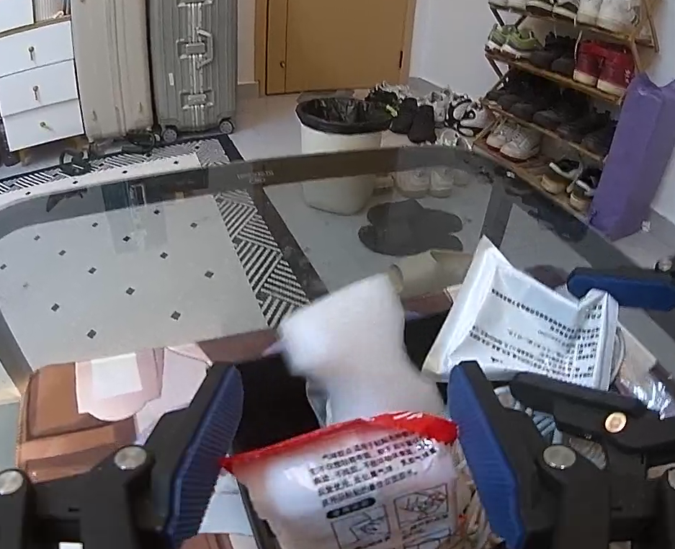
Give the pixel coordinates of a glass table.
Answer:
(117, 267)

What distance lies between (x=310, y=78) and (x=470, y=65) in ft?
2.899

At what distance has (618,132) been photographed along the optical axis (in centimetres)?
114.4

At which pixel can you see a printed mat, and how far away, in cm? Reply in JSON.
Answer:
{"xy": [76, 426], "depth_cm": 21.9}

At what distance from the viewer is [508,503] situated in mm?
70

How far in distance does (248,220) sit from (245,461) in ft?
1.160

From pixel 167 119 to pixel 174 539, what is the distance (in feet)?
6.058

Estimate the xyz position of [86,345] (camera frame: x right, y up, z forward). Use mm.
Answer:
(-182, -53, 282)

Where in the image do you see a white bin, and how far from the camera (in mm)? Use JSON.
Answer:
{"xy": [340, 192], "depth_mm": 494}

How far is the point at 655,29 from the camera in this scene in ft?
3.329

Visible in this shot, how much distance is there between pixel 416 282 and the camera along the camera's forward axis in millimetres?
364

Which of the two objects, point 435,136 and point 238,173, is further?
point 435,136

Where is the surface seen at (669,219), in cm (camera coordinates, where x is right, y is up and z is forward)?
(120.9, 18.7, 127.1)

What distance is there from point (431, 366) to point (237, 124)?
6.259ft

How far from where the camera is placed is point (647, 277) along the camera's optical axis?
162 mm

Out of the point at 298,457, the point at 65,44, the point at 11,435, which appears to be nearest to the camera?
the point at 298,457

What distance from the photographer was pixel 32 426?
0.210m

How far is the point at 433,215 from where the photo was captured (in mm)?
464

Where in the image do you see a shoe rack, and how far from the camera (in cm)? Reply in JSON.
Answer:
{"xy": [565, 64], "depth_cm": 129.8}

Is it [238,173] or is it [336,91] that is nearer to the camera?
[238,173]

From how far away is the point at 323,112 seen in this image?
4.165 ft
